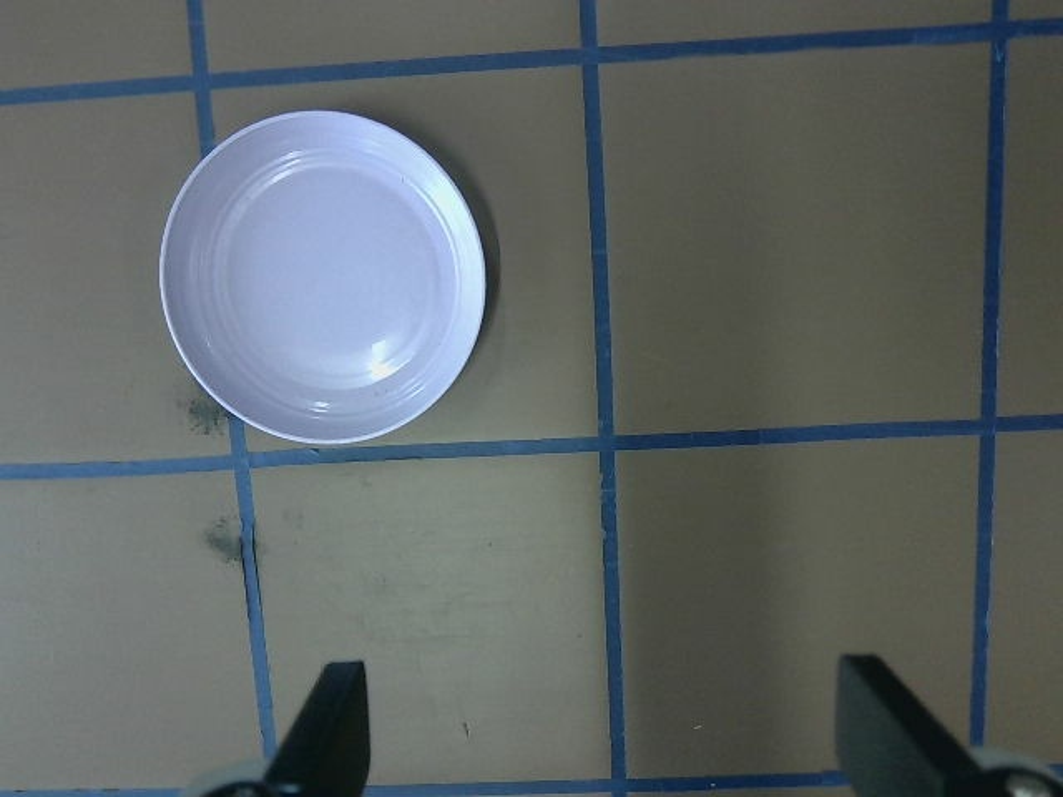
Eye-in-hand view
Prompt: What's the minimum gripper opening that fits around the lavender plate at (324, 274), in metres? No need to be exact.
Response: 0.20

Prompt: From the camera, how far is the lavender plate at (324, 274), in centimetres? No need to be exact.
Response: 48

